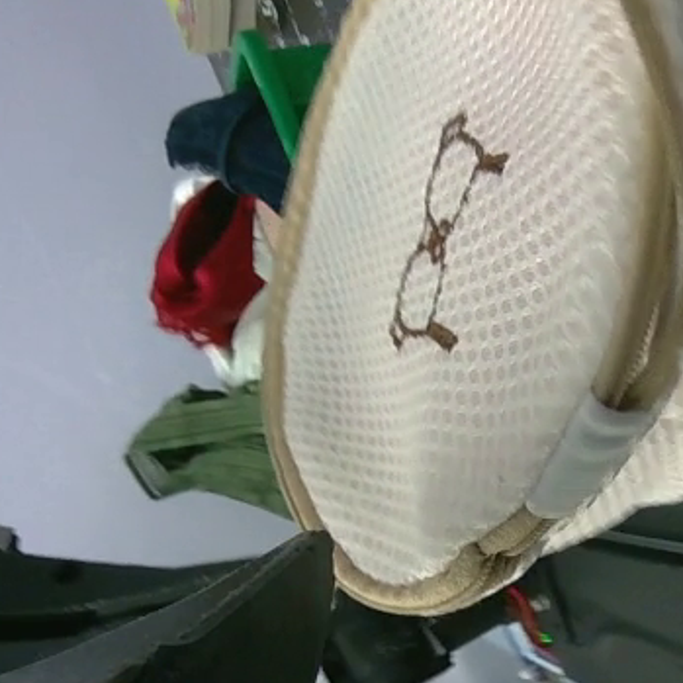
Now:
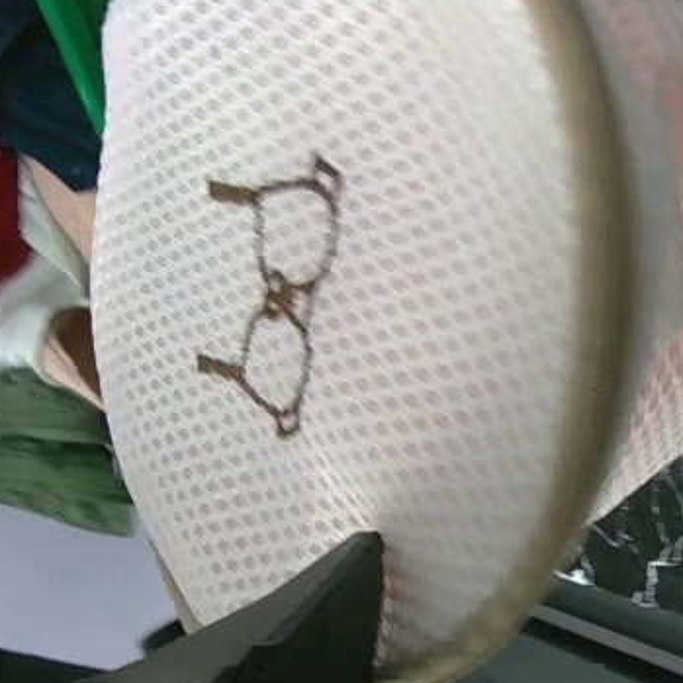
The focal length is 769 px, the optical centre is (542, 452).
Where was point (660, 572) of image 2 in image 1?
out of view
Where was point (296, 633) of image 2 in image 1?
on the gripper
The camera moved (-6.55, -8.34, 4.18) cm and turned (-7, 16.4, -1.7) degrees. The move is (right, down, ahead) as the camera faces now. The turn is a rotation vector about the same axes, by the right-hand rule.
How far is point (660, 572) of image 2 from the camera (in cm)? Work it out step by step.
Same point in image 1: out of view, so can't triangulate
Estimated depth ≈ 28.3 cm
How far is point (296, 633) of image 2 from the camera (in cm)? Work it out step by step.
Same point in image 1: it moves with the camera, so can't triangulate
Estimated depth ≈ 9.7 cm
